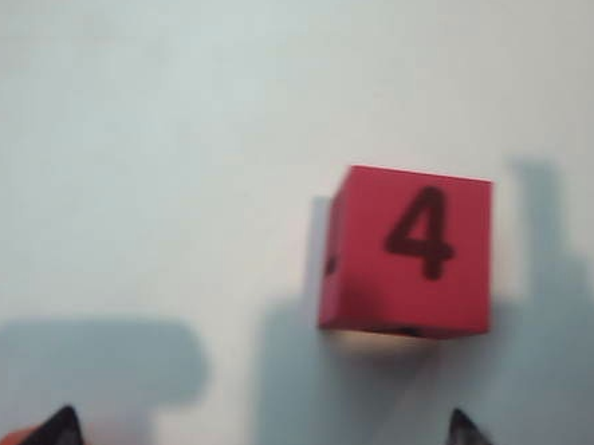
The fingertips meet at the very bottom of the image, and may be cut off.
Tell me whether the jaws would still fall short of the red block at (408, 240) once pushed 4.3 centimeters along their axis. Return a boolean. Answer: True
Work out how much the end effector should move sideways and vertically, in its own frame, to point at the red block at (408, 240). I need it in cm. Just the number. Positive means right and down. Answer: (4, 3)
